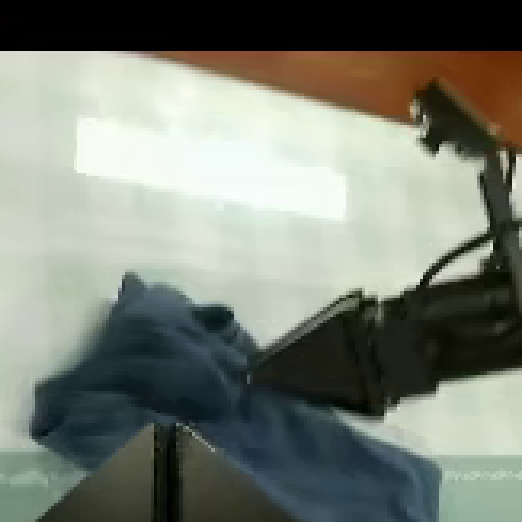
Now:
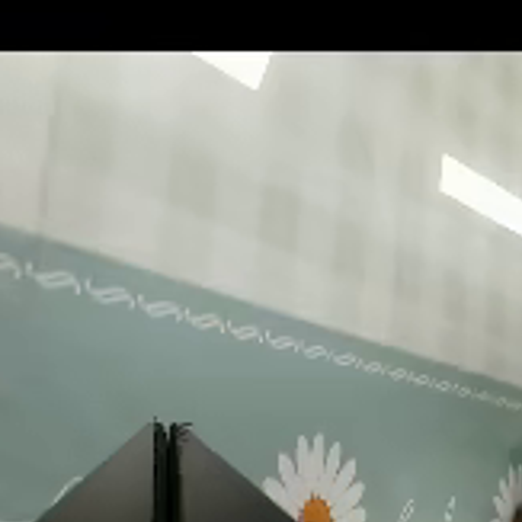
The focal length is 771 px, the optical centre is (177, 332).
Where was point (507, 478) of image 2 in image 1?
out of view
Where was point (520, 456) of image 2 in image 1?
out of view
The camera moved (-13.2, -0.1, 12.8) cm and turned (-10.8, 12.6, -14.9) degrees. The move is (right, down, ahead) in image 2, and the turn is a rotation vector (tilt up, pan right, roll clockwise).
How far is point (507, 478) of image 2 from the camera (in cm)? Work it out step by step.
Match in image 1: out of view, so can't triangulate
Depth by eye ≈ 71.4 cm
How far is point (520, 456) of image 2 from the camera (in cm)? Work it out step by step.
Match in image 1: out of view, so can't triangulate
Depth by eye ≈ 73.4 cm
